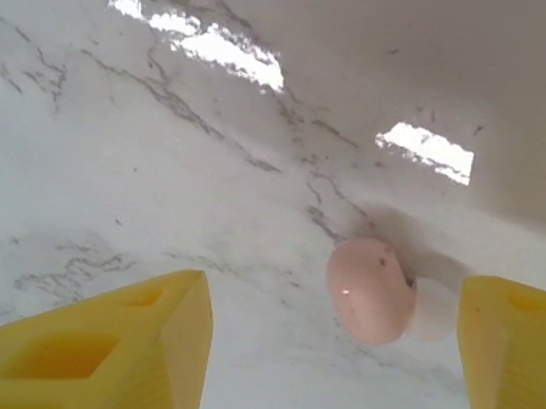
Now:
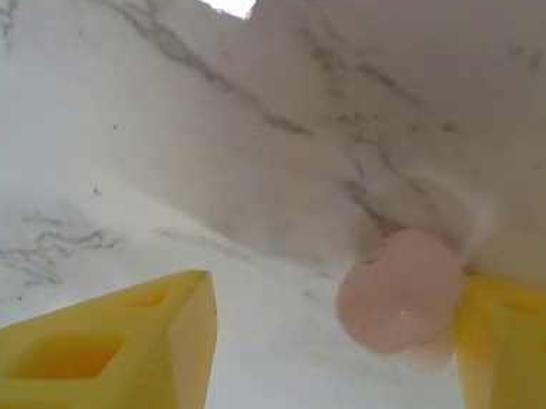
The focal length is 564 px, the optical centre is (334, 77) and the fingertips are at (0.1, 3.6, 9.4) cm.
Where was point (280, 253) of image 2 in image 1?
[262, 267]
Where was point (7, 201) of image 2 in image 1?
[44, 233]
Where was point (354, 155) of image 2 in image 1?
[313, 187]
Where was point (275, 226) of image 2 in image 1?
[256, 245]
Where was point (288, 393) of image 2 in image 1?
[271, 394]
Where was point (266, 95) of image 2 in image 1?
[248, 143]
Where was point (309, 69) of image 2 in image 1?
[278, 123]
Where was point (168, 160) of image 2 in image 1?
[175, 194]
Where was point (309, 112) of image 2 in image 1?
[279, 155]
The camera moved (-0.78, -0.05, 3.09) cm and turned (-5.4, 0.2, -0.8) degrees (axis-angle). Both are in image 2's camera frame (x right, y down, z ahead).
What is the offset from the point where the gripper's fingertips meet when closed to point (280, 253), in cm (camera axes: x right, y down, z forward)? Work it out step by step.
Same point in image 1: (262, 267)
Lens distortion: small
Corrected for the turn = (262, 267) rotated by (5.4, -0.2, 0.8) degrees = (260, 209)
Shift in y = 209 − 253 = -44 px
Pixels from centre = 209 − 77 = 132 px
Depth = (focal length × move down − pixels from centre × move ahead) ÷ shift = (564 × (-0.05) − 132 × 3.09) ÷ (-44) = (-28.2 − 407.88) ÷ (-44) = -436.08 ÷ (-44) = 9.9 cm
Right of the camera = (x − centre x) × depth ÷ focal length = (280 − 334) × 9.9 ÷ 564 = -0.9 cm
Down from the camera = (y − centre y) × depth ÷ focal length = (253 − 77) × 9.9 ÷ 564 = 3.1 cm
Offset = (right, down, depth) − fingertips = (-0.9, 3.1, 9.9) − (0.1, 3.6, 9.4) = (-1.0, -0.5, 0.5) cm
If I closed now, would that point be between the fingertips? maybe
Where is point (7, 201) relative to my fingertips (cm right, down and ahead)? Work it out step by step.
Same point in image 1: (44, 233)
Lens distortion: small
Corrected for the turn = (44, 233) rotated by (5.4, -0.2, 0.8) degrees = (46, 173)
Shift in x = 46 − 7 = 39 px
Pixels from centre = 46 − 334 = -288 px
Depth = (focal length × move right − pixels from centre × move ahead) ÷ shift = (564 × (-0.78) − (-288) × 3.09) ÷ 39 = (-439.92 − (-889.92)) ÷ 39 = 450 ÷ 39 = 11.5 cm
Right of the camera = (x − centre x) × depth ÷ focal length = (7 − 334) × 11.5 ÷ 564 = -6.7 cm
Down from the camera = (y − centre y) × depth ÷ focal length = (201 − 77) × 11.5 ÷ 564 = 2.5 cm
Offset = (right, down, depth) − fingertips = (-6.7, 2.5, 11.5) − (0.1, 3.6, 9.4) = (-6.8, -1.1, 2.1) cm
If I closed now, would that point be between the fingertips? no
